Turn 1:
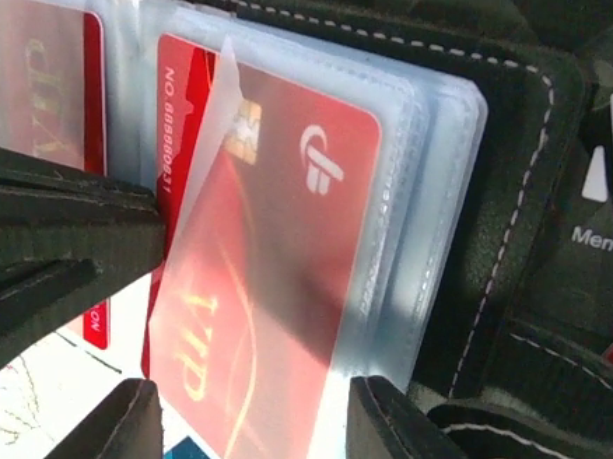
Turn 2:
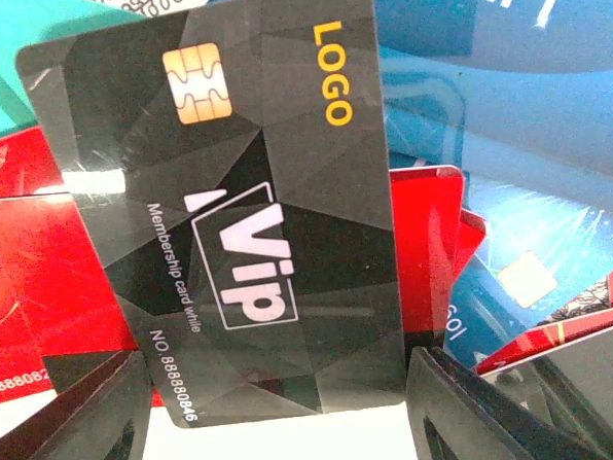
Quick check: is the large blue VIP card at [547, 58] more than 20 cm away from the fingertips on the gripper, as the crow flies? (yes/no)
no
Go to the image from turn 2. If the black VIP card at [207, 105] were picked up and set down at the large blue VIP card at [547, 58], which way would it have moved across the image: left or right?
right
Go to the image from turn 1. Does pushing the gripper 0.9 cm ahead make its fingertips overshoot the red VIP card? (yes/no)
no
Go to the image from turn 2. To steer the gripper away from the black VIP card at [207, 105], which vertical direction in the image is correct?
down
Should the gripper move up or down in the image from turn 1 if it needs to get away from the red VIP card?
down
